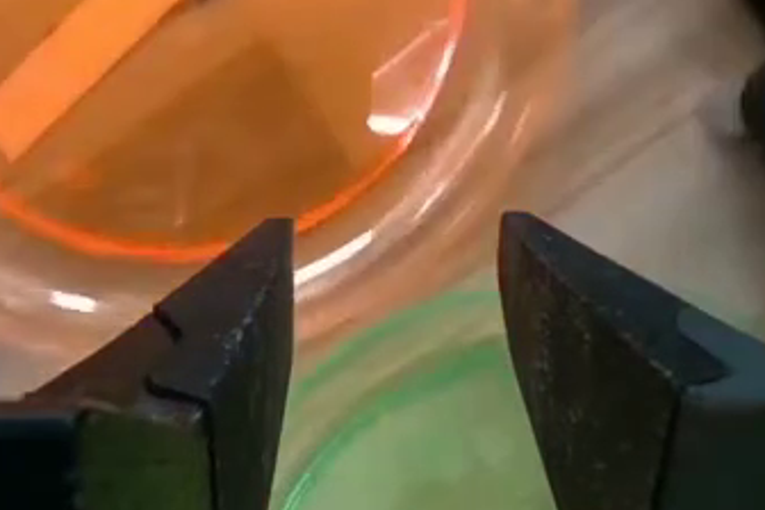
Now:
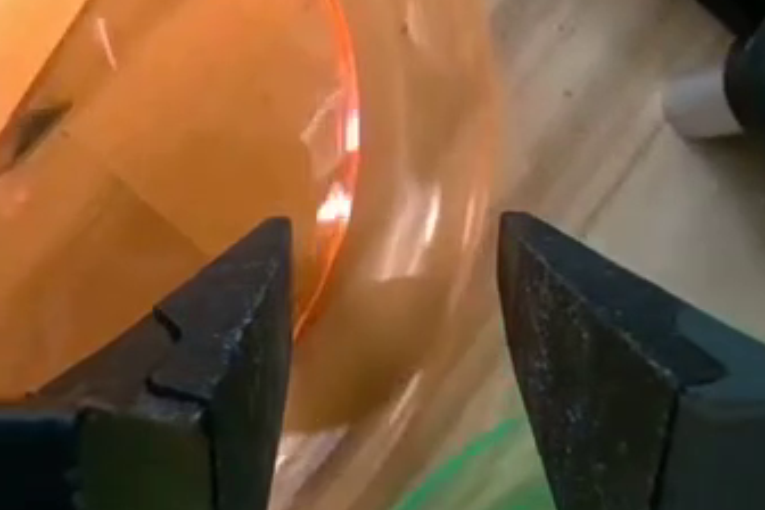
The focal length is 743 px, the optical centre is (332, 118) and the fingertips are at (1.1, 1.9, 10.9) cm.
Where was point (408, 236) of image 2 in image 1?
[463, 143]
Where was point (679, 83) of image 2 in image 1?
[722, 84]
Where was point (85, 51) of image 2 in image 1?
out of view
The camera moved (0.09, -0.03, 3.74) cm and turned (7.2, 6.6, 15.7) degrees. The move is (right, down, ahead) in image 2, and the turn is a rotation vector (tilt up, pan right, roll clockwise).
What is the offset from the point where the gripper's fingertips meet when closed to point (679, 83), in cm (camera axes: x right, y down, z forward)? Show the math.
In image 1: (722, 84)
Lens distortion: small
Without the rotation = (722, 84) rotated by (-7.2, -6.6, -15.7) degrees = (608, 88)
Parallax in x = 608 - 679 = -71 px
Pixels from centre = 608 - 332 = 276 px
Depth = (focal length · move right - pixels from centre · move ahead) / parallax = (743 · 0.09 - 276 · 3.74) / (-71) = (66.87 - 1032.24) / (-71) = -965.37 / (-71) = 13.6 cm
Right of the camera = (x - centre x) · depth / focal length = (679 - 332) · 13.6 / 743 = 6.4 cm
Down from the camera = (y - centre y) · depth / focal length = (83 - 118) · 13.6 / 743 = -0.6 cm
From the fingertips = (right, down, depth) - fingertips = (6.4, -0.6, 13.6) - (1.1, 1.9, 10.9) = (5.3, -2.5, 2.7) cm
Between the fingers? no
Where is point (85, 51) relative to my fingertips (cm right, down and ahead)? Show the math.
In image 1: out of view, so can't triangulate
Estimated depth ≈ 11.7 cm
Right of the camera = (x - centre x) · depth / focal length = (85 - 332) · 11.7 / 743 = -3.9 cm
Down from the camera = (y - centre y) · depth / focal length = (51 - 118) · 11.7 / 743 = -1.1 cm
From the fingertips = (right, down, depth) - fingertips = (-3.9, -1.1, 11.7) - (1.1, 1.9, 10.9) = (-5.0, -3.0, 0.8) cm
Between the fingers? no
